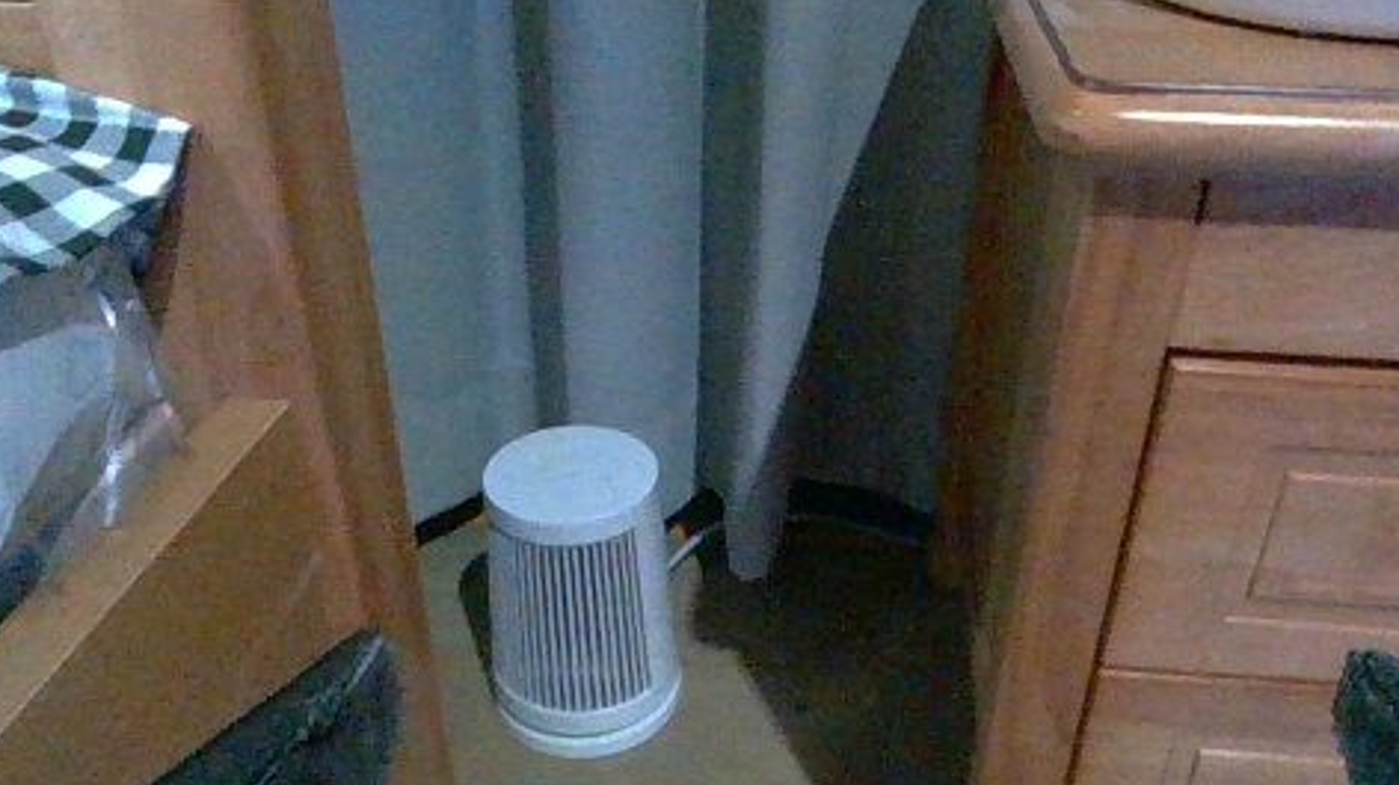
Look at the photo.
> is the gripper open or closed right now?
open
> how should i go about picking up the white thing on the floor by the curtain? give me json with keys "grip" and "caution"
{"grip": "hold it gently around the sides and keep it upright", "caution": "don't squeeze the slats hard, and watch for the cord behind it"}
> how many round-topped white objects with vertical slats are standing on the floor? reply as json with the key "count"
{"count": 1}
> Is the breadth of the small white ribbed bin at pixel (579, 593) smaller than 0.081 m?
no
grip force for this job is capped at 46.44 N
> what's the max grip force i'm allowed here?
46.44 N
